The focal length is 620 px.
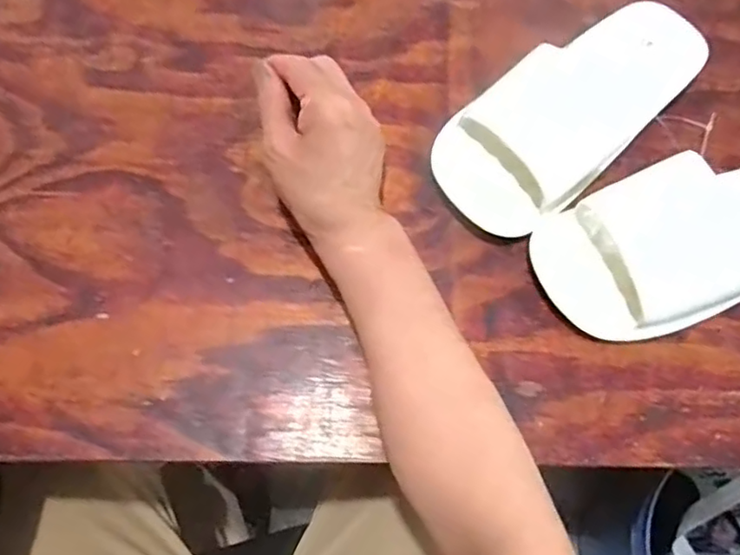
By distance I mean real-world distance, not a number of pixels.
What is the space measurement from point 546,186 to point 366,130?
0.130 meters

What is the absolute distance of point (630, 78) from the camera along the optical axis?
454mm

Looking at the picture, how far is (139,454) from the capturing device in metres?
0.364

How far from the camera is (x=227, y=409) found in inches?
14.68

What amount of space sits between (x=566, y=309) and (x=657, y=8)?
255 mm

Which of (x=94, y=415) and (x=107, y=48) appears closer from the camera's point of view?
(x=94, y=415)

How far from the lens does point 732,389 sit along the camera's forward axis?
386 mm

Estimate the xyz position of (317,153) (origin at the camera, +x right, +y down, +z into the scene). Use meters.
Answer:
(-0.029, -0.069, 0.359)

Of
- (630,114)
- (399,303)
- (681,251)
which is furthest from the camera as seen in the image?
(630,114)

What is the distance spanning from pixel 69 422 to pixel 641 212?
1.242ft

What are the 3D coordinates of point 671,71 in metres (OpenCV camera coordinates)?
(0.221, -0.148, 0.456)

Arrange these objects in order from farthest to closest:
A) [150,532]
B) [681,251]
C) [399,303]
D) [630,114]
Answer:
[150,532] > [630,114] > [681,251] > [399,303]

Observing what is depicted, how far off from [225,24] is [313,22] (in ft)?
0.214

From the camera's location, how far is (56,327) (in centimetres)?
39.2

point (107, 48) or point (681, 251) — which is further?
point (107, 48)

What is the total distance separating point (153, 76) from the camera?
18.30 inches

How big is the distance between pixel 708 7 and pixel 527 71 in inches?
7.16

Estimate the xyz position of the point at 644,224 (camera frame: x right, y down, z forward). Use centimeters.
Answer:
(17.9, -3.4, 39.9)

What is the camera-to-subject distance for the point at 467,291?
0.407m

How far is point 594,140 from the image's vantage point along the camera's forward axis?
425mm

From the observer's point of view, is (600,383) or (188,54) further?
(188,54)

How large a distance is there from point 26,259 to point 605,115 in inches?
15.58

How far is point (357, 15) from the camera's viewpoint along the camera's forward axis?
49.2 centimetres
